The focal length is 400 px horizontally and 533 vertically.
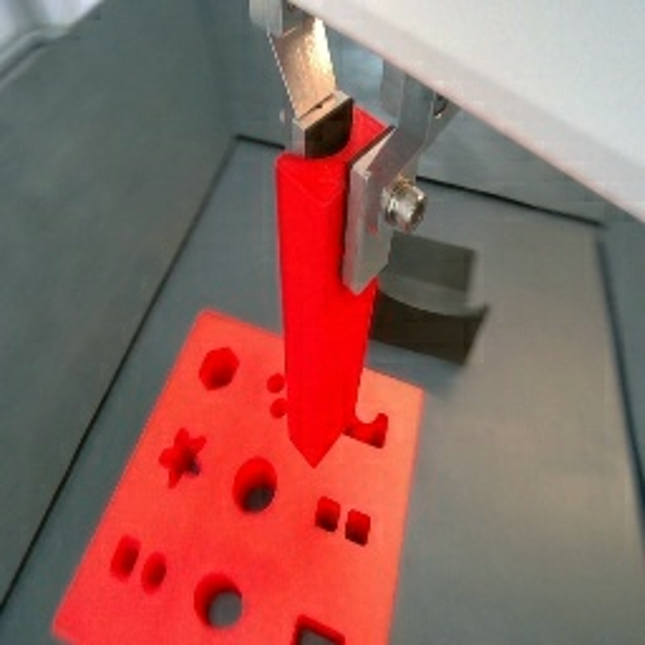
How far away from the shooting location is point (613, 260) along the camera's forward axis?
0.492 m

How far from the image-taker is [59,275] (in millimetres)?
360

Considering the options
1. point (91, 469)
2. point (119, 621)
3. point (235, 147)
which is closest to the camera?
point (119, 621)

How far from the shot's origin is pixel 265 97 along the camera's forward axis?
0.595 metres

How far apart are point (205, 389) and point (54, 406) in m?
0.141

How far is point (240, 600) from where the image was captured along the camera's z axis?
1.029 ft

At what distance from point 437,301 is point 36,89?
42.4 cm

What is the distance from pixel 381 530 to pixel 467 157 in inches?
16.62

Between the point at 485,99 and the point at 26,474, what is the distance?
408 mm

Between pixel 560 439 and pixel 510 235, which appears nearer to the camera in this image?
pixel 560 439

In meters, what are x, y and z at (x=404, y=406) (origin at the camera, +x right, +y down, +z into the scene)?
(0.081, 0.055, 0.357)

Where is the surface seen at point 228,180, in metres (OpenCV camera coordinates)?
(-0.127, -0.159, 0.575)

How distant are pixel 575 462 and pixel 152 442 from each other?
0.400 m

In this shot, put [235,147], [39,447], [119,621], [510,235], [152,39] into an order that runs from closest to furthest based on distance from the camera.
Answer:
1. [119,621]
2. [39,447]
3. [152,39]
4. [510,235]
5. [235,147]

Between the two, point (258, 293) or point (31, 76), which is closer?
point (31, 76)

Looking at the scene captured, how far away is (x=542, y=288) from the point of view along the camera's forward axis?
0.486 m

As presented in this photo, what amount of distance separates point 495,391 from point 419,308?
11.1 cm

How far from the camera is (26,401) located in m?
0.339

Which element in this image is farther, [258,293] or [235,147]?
[235,147]

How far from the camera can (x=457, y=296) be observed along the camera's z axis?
470mm

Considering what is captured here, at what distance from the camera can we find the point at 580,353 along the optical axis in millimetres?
442

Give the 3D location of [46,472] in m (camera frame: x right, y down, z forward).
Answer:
(-0.243, 0.100, 0.354)

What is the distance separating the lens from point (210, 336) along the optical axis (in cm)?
38.9
